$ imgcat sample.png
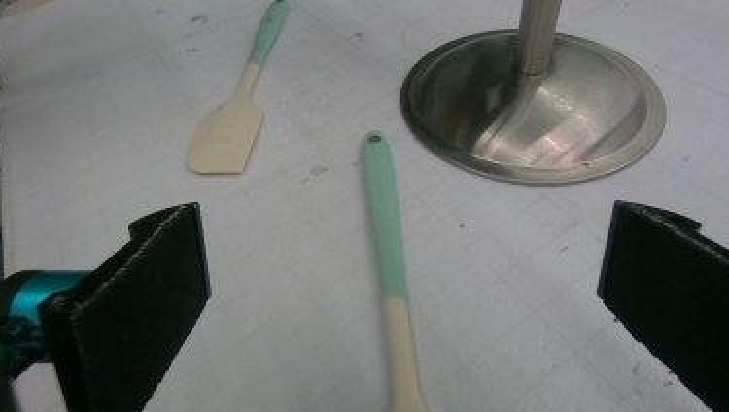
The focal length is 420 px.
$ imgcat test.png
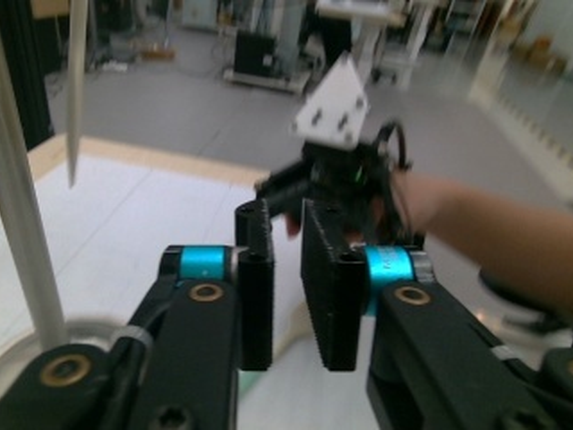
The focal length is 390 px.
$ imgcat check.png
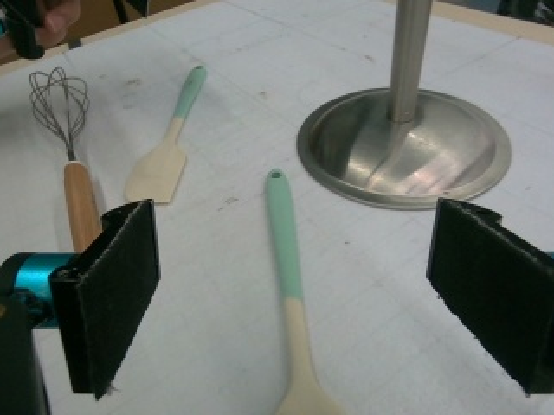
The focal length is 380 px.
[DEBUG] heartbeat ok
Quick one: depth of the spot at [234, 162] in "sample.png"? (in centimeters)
~24.5 cm.
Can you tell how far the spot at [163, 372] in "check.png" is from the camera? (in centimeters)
~17.6 cm.
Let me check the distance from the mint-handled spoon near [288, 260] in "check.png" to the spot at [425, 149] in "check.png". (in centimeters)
~12.8 cm.
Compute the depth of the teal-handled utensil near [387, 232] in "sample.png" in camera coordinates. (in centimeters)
~19.5 cm.
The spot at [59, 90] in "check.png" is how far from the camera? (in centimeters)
~41.5 cm.
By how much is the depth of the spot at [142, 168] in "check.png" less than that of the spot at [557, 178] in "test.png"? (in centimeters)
226.7 cm.
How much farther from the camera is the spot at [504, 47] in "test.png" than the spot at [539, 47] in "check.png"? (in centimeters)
486.8 cm.
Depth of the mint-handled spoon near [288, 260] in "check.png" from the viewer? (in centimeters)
~21.1 cm.
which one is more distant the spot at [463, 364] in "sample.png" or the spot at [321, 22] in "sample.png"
The spot at [321, 22] in "sample.png".
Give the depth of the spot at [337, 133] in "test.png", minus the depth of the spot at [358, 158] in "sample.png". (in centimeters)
5.3 cm.
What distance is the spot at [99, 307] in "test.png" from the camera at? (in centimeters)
~35.4 cm.
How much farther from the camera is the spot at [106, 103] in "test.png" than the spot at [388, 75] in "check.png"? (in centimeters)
209.9 cm.
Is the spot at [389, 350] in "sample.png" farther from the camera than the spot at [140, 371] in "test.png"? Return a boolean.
True
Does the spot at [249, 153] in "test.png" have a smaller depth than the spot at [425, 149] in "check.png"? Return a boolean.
False
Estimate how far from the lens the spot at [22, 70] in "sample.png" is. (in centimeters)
~35.0 cm.
